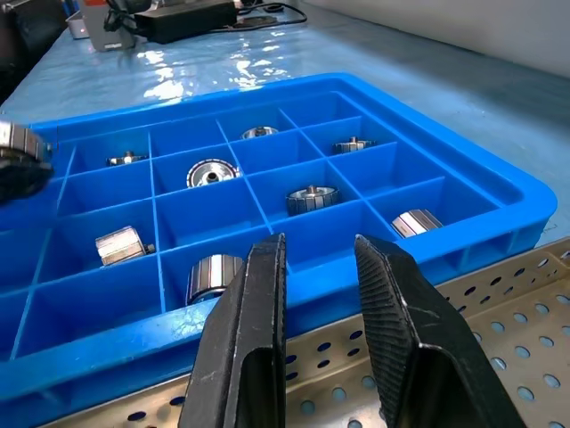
Query: Which would the camera see as farther away: point <199, 35> or point <109, 223>?
Result: point <199, 35>
Query: Would you say point <67, 52> lies more than 30 centimeters from where the camera is?
Result: yes
Query: What's the distance to point <263, 50> from the camera position? Measure in cm. Number only.
Result: 60.3
Query: Range to point <222, 321>? Measure in cm. Number only.
Result: 6.8
